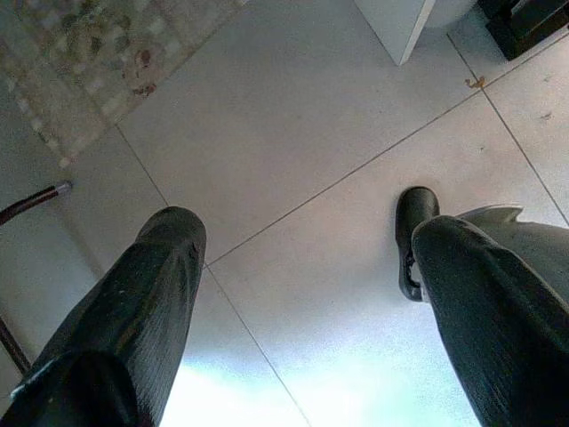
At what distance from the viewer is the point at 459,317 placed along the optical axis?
0.078m

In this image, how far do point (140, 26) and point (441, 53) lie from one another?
546mm

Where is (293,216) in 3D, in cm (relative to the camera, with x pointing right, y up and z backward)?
(1.2, -0.9, -66.4)

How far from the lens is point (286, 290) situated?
68.9cm

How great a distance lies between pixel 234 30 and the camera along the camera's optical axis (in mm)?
644

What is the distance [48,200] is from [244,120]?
482 mm

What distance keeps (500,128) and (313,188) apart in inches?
12.57

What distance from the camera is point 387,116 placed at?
60.6cm

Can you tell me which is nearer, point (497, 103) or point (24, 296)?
point (497, 103)

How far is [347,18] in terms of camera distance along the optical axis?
596mm

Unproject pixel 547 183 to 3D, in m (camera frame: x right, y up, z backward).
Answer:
(0.420, 0.045, -0.577)

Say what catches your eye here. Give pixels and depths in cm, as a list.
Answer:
- tiled floor (292, 124): 64.1 cm

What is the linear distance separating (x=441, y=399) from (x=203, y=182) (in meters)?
0.601

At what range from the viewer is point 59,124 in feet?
2.462

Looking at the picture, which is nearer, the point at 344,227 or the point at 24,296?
the point at 344,227

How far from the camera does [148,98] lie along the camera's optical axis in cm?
69.9

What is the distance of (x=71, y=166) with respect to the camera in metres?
0.759
